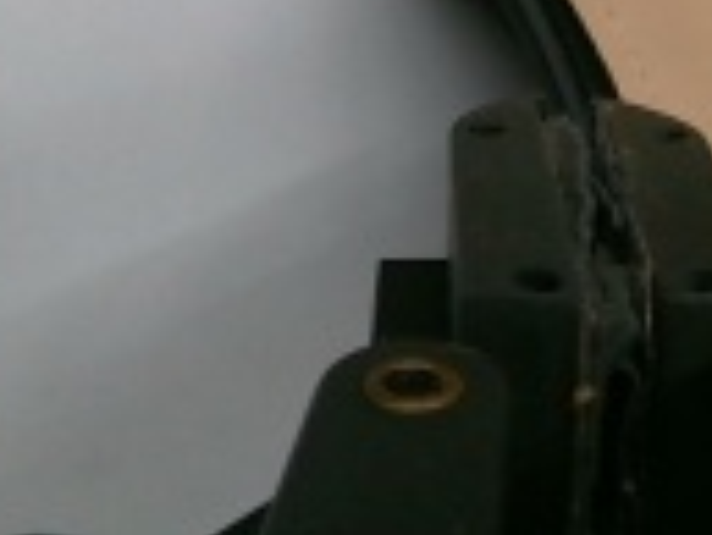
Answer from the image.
Tell which is farther away: pixel column 212, row 173 or pixel column 643, row 333. Answer: pixel column 212, row 173
How much distance lies between pixel column 91, row 91 and pixel column 251, row 493, point to point? Answer: 5.3 centimeters
Give me the range from the camera to pixel column 223, row 322. Answer: 14.5 centimeters
How far is pixel column 146, row 504 located from pixel column 35, row 201? Answer: 3.8 centimeters
how far between pixel column 643, row 333 and pixel column 223, row 322 Answer: 7.2 centimeters
Camera-to-pixel column 251, row 493 range? Answer: 13.9 centimeters
